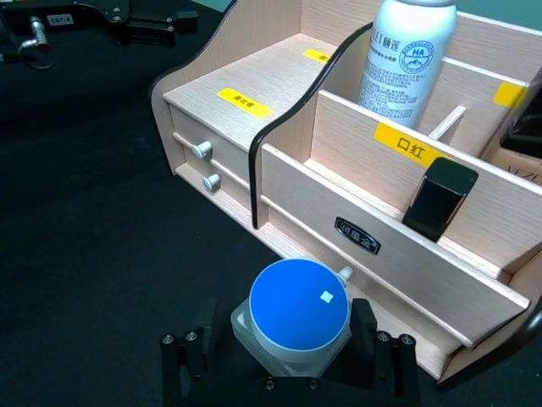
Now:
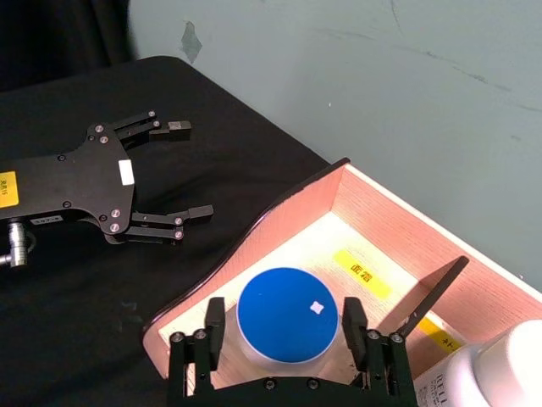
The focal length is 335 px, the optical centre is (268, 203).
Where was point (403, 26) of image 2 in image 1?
out of view
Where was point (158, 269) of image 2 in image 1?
hidden
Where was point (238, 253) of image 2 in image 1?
[221, 35]
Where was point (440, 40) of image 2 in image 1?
out of view
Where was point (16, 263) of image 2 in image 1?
[40, 42]
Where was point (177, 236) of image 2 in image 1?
[170, 31]
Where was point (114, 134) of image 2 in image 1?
out of view
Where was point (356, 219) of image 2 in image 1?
[320, 27]
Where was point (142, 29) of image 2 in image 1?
out of view
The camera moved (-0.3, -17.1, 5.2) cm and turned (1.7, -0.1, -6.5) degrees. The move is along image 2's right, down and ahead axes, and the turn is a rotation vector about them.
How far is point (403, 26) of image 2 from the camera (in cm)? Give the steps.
Same point in image 1: out of view, so can't triangulate
Depth ≈ 32.7 cm
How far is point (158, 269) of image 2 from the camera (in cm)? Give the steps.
Same point in image 1: hidden, so can't triangulate
Depth ≈ 34.1 cm
